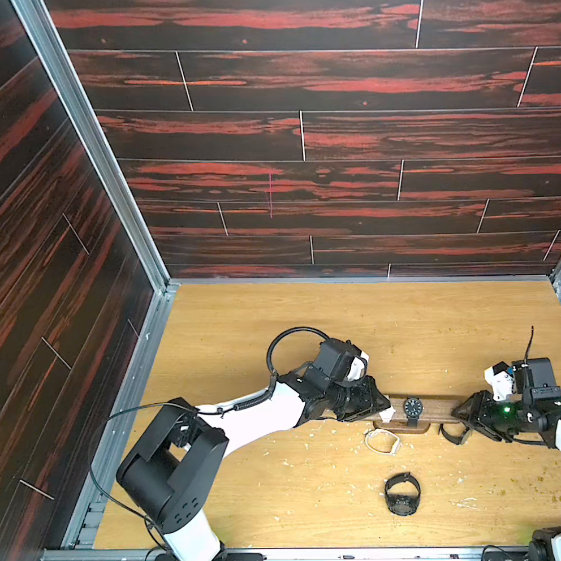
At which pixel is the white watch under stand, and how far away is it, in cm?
(396, 447), 88.0 cm
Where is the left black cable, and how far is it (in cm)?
(285, 329), 86.5 cm
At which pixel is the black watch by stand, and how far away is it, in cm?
(441, 429), 92.4 cm
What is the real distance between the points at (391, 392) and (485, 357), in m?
0.265
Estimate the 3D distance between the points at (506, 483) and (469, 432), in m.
0.122
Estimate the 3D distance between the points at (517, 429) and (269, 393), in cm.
45.1
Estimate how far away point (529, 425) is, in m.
0.659
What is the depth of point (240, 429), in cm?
51.8
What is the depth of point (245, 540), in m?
0.796
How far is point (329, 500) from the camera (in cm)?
84.1
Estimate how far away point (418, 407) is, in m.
0.872
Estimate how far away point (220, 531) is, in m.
0.814
